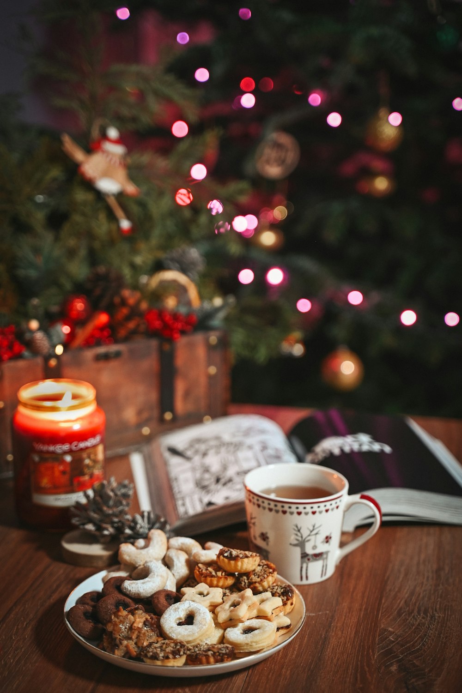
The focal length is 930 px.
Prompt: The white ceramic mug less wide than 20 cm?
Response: Yep

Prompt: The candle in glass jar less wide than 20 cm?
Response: Yep

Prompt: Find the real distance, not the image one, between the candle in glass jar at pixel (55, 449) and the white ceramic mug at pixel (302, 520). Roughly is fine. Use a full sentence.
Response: The vector from the candle in glass jar at pixel (55, 449) to the white ceramic mug at pixel (302, 520) has a length of 27 cm.

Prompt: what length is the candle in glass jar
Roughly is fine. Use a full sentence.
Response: In the real world, the longest dimension of the candle in glass jar is about 16 cm.

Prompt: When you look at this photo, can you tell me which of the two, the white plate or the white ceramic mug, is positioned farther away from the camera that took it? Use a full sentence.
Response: Comparing the white ceramic mug and the white plate, the more distant object is the white ceramic mug.

